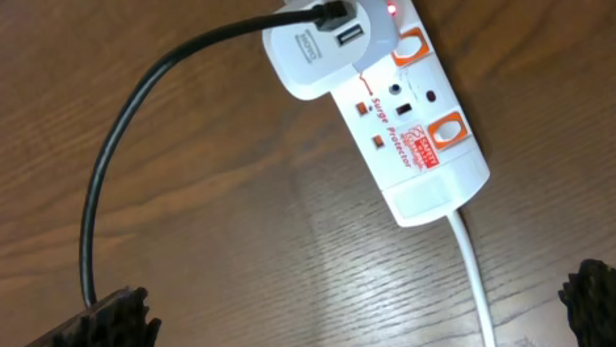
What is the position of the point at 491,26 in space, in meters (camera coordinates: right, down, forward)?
(0.110, -0.088, 0.244)

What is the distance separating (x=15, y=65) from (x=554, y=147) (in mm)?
387

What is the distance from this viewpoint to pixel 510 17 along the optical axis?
0.240 metres

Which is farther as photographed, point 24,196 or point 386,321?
point 24,196

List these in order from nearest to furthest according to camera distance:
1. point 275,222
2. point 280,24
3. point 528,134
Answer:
point 280,24 → point 528,134 → point 275,222

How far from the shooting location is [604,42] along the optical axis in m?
0.231

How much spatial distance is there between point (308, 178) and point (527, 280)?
6.57 inches

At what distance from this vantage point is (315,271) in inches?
12.65

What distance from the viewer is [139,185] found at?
33.6 centimetres

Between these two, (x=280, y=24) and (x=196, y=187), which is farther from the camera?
(x=196, y=187)

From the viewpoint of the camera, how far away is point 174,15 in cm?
29.0

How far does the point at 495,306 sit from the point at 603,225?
9.1cm

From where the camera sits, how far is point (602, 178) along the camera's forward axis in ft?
0.828

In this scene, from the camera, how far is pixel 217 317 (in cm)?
35.5

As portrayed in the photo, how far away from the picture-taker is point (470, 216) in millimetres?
280

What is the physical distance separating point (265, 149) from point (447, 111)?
127 millimetres

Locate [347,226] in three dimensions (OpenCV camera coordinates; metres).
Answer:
(0.029, 0.038, 0.305)
